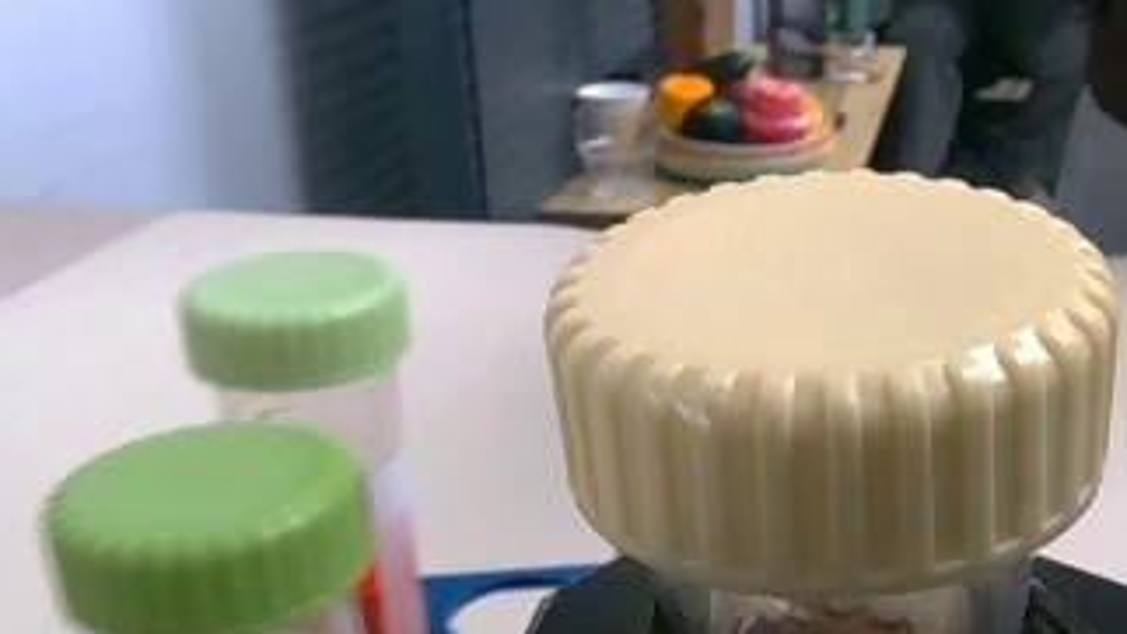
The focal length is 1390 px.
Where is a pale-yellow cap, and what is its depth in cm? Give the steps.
Pixel: (834, 373)
Edges: (554, 387), (1114, 387)
Apparent size = 1114 − 554 = 560 px
Actual size ≈ 3.0 cm
Distance = focal length × actual size / apparent size = 1390 × 3.0 / 560 = 7.4 cm
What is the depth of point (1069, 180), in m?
0.751
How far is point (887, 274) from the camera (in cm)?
7.7
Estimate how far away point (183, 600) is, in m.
0.144
